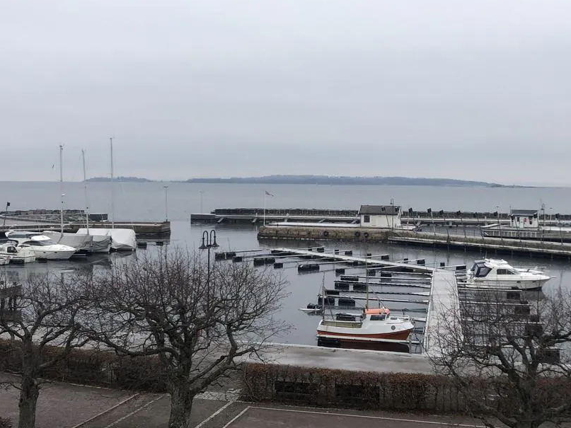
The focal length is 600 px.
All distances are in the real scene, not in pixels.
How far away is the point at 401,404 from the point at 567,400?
200 inches

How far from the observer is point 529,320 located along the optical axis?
751 inches

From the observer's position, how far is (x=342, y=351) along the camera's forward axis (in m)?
20.1

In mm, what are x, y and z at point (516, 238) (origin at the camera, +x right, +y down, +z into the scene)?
(29257, 3152, 74803)

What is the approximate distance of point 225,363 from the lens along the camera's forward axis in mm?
13233

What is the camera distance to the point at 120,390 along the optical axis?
17.5m

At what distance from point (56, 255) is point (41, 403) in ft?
169

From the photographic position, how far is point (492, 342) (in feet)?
40.9

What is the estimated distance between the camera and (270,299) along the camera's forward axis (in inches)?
730

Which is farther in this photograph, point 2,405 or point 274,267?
point 274,267

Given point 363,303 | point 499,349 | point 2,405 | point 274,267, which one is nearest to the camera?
point 499,349

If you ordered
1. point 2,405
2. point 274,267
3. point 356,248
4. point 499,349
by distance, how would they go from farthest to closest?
point 356,248, point 274,267, point 2,405, point 499,349

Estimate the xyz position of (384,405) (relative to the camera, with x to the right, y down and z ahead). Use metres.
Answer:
(2.57, 4.98, 15.56)

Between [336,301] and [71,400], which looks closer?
[71,400]

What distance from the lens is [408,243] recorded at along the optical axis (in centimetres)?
7774

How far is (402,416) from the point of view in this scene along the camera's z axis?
49.5 ft

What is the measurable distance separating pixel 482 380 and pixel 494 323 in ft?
4.80

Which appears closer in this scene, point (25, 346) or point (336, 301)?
point (25, 346)

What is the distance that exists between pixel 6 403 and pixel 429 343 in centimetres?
1492

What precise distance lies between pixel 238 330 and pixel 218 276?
8623 millimetres

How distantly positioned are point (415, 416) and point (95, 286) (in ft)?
34.3

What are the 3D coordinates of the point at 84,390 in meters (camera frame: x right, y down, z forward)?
(-5.69, 5.01, 17.57)

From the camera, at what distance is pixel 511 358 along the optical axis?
12.3 m
